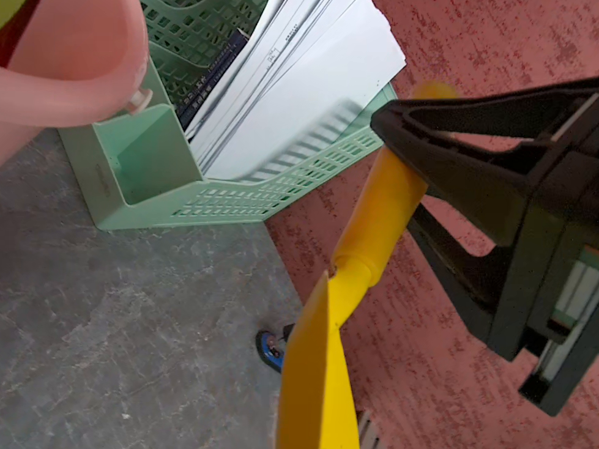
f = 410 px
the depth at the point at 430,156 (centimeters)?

13.4 centimeters from the camera.

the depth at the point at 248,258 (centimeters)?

59.1 centimeters from the camera.

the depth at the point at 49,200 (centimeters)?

34.8 centimeters from the camera.

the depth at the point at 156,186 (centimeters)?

42.7 centimeters from the camera.

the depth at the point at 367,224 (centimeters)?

14.5 centimeters from the camera.

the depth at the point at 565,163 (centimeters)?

10.5 centimeters from the camera.

